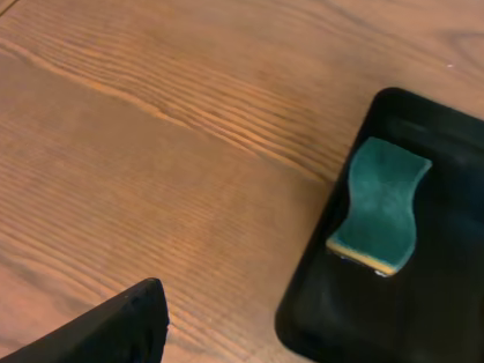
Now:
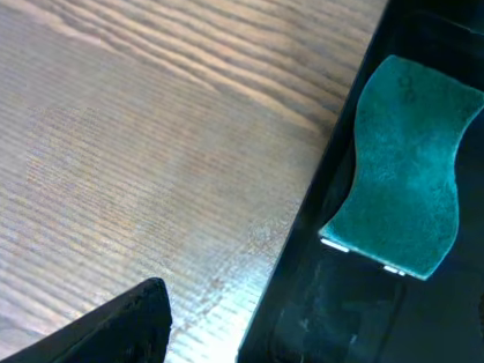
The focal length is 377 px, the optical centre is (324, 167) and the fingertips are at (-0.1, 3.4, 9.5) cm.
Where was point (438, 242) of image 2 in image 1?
[403, 246]
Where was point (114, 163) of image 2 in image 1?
[186, 199]
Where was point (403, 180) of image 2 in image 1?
[380, 209]
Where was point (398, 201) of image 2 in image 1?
[377, 221]
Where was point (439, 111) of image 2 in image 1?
[401, 169]
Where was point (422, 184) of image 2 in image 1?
[392, 211]
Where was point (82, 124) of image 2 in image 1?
[166, 174]
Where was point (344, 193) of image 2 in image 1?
[344, 216]
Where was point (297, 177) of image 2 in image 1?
[310, 212]
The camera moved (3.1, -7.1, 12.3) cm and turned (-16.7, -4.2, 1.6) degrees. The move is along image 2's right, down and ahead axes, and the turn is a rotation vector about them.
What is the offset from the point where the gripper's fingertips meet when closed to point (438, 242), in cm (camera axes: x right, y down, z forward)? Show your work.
In image 1: (403, 246)
Lens distortion: small
Corrected for the turn = (403, 246) rotated by (16.7, 4.2, -1.6) degrees = (432, 133)
Shift in y = 133 - 242 = -109 px
Pixels from centre = 133 - 167 = -34 px
Depth = (focal length * move down - pixels from centre * move ahead) / shift = (377 * (-7.1) - (-34) * 12.3) / (-109) = (-2676.7 - (-418.2)) / (-109) = -2258.5 / (-109) = 20.7 cm
Right of the camera = (x - centre x) * depth / focal length = (438 - 324) * 20.7 / 377 = 6.3 cm
Down from the camera = (y - centre y) * depth / focal length = (242 - 167) * 20.7 / 377 = 4.1 cm
From the fingertips = (right, down, depth) - fingertips = (6.3, 4.1, 20.7) - (-0.1, 3.4, 9.5) = (6.4, 0.7, 11.2) cm
Between the fingers? no
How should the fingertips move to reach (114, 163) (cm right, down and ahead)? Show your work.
In image 1: (186, 199)
Lens distortion: small
Corrected for the turn = (186, 199) rotated by (16.7, 4.2, -1.6) degrees = (214, 92)
Shift in x = 214 - 114 = 100 px
Pixels from centre = 214 - 324 = -110 px
Depth = (focal length * move right - pixels from centre * move ahead) / shift = (377 * 3.1 - (-110) * 12.3) / 100 = (1168.7 - (-1353)) / 100 = 2521.7 / 100 = 25.2 cm
Right of the camera ≈ -14.2 cm
Down from the camera ≈ -0.3 cm
From the fingertips = (right, down, depth) - fingertips = (-14.2, -0.3, 25.2) - (-0.1, 3.4, 9.5) = (-14.1, -3.7, 15.7) cm
Between the fingers? no
